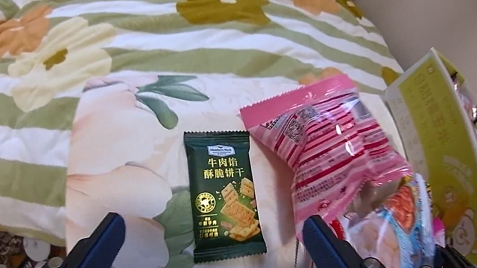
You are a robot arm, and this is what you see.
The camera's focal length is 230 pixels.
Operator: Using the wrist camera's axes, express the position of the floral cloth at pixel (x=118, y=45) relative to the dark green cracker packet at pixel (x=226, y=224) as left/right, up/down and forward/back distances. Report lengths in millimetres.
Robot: 215 to the left, then 282 up, then 261 forward
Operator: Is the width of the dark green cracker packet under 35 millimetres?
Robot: No.
